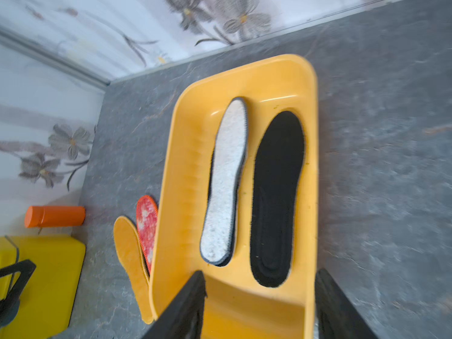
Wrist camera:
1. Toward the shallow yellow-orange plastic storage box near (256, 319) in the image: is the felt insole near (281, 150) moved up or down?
down
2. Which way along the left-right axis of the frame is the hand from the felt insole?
left
